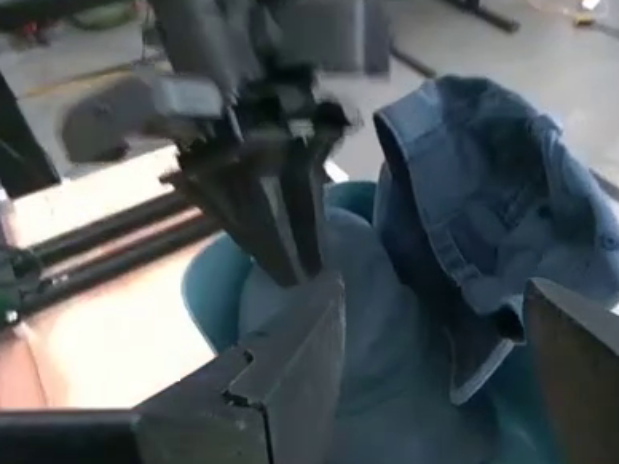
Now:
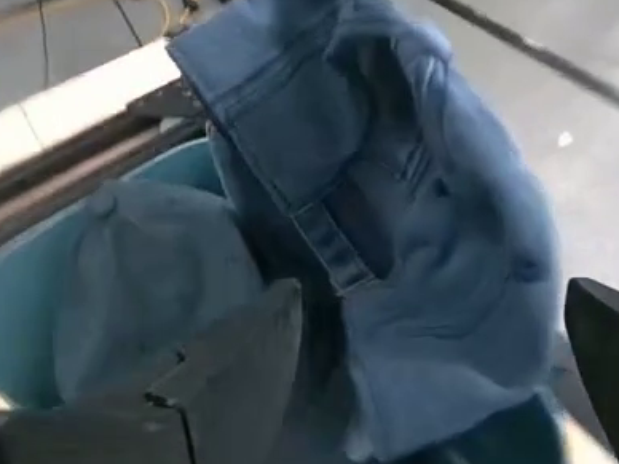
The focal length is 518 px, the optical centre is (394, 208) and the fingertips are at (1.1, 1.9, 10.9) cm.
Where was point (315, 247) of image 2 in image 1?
[437, 254]
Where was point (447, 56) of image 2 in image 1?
[561, 131]
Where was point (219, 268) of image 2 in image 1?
[368, 265]
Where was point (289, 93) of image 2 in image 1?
[445, 147]
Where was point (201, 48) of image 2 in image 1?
[399, 114]
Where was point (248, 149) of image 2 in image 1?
[416, 179]
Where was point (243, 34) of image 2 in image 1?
[422, 108]
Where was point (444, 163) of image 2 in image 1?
[558, 192]
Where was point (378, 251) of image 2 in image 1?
[484, 257]
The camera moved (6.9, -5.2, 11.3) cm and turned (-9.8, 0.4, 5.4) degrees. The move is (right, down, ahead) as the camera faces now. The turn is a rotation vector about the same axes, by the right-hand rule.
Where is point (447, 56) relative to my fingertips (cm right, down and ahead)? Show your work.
In image 1: (561, 131)
Lens distortion: small
Without the rotation = (561, 131) rotated by (9.8, -0.4, -5.4) degrees = (552, 21)
Shift in x = 552 - 447 = 105 px
Pixels from centre = 552 - 394 = 158 px
Depth = (focal length * move right - pixels from centre * move ahead) / shift = (518 * 6.9 - 158 * 11.3) / 105 = (3574.2 - 1785.4) / 105 = 1788.8 / 105 = 17.0 cm
Right of the camera = (x - centre x) * depth / focal length = (447 - 394) * 17.0 / 518 = 1.7 cm
Down from the camera = (y - centre y) * depth / focal length = (56 - 208) * 17.0 / 518 = -5.0 cm
From the fingertips = (right, down, depth) - fingertips = (1.7, -5.0, 17.0) - (1.1, 1.9, 10.9) = (0.6, -6.9, 6.1) cm
Between the fingers? no
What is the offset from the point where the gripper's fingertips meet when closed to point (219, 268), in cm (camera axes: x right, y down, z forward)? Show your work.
In image 1: (368, 265)
Lens distortion: small
Without the rotation = (368, 265) rotated by (9.8, -0.4, -5.4) degrees = (366, 179)
Shift in x = 366 - 219 = 147 px
Pixels from centre = 366 - 394 = -28 px
Depth = (focal length * move right - pixels from centre * move ahead) / shift = (518 * 6.9 - (-28) * 11.3) / 147 = (3574.2 - (-316.4)) / 147 = 3890.6 / 147 = 26.5 cm
Right of the camera = (x - centre x) * depth / focal length = (219 - 394) * 26.5 / 518 = -9.0 cm
Down from the camera = (y - centre y) * depth / focal length = (268 - 208) * 26.5 / 518 = 3.1 cm
From the fingertips = (right, down, depth) - fingertips = (-9.0, 3.1, 26.5) - (1.1, 1.9, 10.9) = (-10.1, 1.2, 15.6) cm
Between the fingers? no
